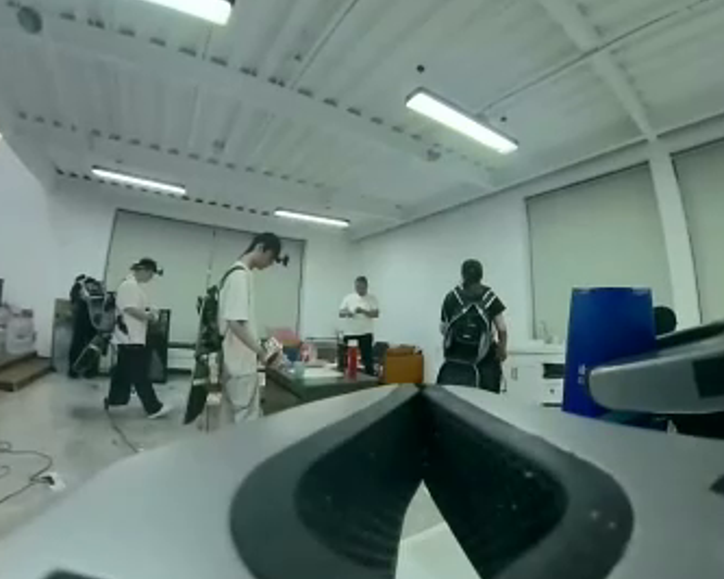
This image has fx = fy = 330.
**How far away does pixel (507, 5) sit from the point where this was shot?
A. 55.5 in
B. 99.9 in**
A

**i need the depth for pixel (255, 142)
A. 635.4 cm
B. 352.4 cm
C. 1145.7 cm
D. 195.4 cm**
B

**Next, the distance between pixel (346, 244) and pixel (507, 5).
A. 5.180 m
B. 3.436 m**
A

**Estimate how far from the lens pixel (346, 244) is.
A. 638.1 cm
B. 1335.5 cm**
A

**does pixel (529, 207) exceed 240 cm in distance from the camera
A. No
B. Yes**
B

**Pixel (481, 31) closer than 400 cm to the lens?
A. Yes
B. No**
A

